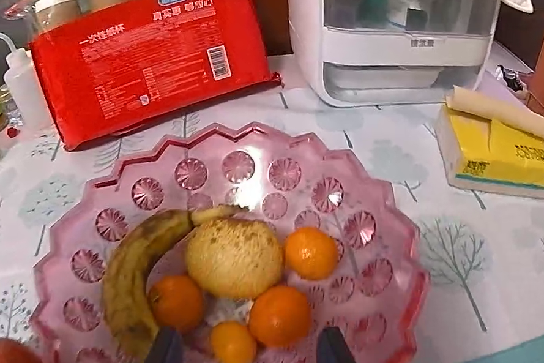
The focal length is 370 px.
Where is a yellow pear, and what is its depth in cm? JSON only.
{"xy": [235, 258], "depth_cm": 25.5}
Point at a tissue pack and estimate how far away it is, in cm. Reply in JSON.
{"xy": [500, 154], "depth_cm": 31.0}
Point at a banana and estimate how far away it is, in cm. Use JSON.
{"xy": [131, 281], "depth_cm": 25.9}
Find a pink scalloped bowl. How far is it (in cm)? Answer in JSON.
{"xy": [376, 197], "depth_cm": 27.5}
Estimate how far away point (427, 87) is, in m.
0.44
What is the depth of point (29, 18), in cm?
34.0
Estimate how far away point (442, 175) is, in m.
0.36
